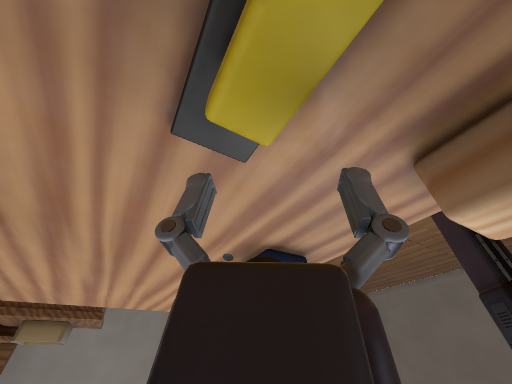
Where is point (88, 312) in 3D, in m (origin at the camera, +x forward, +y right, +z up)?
(1.578, -1.261, -0.907)

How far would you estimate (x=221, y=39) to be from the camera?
10.3 cm

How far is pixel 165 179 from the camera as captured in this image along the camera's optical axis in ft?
0.636

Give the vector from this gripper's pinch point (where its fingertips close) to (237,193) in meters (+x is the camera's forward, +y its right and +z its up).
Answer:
(0.093, -0.029, -0.008)

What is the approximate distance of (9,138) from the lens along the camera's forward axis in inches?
6.12

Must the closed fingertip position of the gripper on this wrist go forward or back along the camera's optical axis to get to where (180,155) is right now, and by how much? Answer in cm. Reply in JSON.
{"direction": "forward", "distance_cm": 5.2}

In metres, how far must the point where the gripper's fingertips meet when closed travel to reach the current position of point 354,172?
0.041

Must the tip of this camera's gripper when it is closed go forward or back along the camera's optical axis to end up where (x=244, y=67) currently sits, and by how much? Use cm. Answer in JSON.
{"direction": "back", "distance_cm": 4.5}

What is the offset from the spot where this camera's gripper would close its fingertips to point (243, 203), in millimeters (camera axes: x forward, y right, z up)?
(107, -24, -19)

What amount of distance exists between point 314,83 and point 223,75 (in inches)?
1.35

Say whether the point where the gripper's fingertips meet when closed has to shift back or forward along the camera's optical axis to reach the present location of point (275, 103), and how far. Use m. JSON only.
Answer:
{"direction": "back", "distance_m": 0.034}

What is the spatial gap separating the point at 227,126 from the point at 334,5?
54 millimetres

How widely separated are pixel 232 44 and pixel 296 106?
0.107 ft

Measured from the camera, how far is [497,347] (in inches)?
88.56

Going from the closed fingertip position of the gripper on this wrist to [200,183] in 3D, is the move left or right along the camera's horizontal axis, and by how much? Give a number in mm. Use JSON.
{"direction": "left", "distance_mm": 40}

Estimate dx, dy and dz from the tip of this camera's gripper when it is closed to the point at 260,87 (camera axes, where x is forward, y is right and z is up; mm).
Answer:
(-39, -9, 33)

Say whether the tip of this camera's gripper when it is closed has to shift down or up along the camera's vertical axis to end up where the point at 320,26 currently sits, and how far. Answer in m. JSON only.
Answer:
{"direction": "up", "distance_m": 0.045}

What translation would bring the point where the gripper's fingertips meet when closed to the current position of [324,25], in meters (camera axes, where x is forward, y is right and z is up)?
(-0.054, 0.011, 0.045)

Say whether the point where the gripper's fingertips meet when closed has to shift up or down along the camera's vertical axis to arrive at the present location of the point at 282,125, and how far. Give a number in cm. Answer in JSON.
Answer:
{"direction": "up", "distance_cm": 2.3}

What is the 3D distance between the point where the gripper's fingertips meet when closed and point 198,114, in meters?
0.065
